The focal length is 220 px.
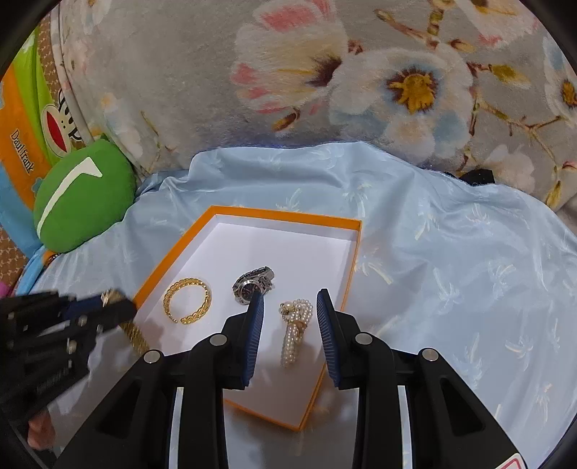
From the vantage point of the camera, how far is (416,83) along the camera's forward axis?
0.196 metres

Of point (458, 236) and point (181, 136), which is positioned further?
point (181, 136)

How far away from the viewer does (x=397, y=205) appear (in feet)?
0.772

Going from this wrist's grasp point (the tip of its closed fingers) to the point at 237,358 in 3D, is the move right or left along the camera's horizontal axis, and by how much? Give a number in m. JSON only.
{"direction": "left", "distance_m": 0.020}

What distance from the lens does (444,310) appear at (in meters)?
0.169

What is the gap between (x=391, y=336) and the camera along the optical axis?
0.523ft

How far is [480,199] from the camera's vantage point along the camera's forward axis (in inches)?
9.25

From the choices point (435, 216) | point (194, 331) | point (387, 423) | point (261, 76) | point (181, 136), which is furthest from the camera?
point (181, 136)

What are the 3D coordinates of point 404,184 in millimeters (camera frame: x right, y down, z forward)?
(140, -70, 240)

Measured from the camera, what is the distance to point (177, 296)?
23.0 centimetres

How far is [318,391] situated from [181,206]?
1.123ft

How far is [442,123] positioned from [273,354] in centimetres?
35.7

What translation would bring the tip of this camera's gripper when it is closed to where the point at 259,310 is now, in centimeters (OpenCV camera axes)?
(-1.6, -0.4, -2.5)

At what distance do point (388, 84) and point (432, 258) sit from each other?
222 mm

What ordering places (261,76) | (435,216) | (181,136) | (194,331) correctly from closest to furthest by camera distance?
(194,331), (435,216), (261,76), (181,136)

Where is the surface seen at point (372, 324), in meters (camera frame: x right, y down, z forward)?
(0.071, 0.070, 0.173)

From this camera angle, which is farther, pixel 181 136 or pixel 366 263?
pixel 181 136

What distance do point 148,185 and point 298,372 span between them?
543 millimetres

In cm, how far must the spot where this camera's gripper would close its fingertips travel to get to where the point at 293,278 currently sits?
10.0

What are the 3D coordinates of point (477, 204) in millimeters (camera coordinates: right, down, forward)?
(248, -51, 215)

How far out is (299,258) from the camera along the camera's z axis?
0.247m

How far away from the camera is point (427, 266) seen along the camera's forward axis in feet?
0.628

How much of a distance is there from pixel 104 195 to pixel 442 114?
673mm

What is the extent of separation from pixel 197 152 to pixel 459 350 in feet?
1.648

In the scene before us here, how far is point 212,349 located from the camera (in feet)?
0.231

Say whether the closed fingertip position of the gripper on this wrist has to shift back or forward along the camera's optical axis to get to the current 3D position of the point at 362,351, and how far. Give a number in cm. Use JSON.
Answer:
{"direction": "back", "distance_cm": 5.9}

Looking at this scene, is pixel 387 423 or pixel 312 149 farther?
pixel 312 149
